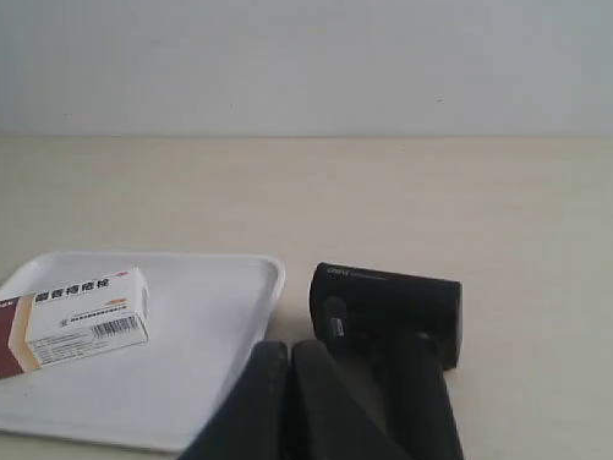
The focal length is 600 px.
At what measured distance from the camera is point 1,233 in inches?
25.51

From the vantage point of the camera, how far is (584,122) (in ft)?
2.021

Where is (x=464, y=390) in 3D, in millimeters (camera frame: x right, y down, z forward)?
(97, 99, 381)

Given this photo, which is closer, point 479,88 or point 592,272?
point 592,272

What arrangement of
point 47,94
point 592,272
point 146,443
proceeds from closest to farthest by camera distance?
point 146,443 → point 592,272 → point 47,94

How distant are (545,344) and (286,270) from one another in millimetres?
207

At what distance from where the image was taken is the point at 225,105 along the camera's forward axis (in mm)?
737

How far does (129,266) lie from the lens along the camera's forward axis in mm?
556

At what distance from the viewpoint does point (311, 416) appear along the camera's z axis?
88mm

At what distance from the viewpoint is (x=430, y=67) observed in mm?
627

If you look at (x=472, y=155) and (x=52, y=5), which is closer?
(x=472, y=155)

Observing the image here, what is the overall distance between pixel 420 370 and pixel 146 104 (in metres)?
0.577

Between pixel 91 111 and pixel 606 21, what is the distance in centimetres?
62.1

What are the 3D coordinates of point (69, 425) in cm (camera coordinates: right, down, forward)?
(-16.3, 13.4, 41.4)

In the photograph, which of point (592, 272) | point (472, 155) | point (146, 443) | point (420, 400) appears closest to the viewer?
point (420, 400)

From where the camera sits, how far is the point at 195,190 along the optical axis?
655mm

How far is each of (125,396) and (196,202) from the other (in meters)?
0.253

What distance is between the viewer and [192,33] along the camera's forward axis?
0.690 m

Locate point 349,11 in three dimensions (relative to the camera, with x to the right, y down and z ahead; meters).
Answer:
(0.044, -0.223, 0.616)

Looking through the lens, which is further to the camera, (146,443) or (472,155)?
(472,155)

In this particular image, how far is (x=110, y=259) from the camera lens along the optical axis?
57.1 centimetres

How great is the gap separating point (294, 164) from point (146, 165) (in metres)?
0.191

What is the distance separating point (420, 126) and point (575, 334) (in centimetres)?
32.8
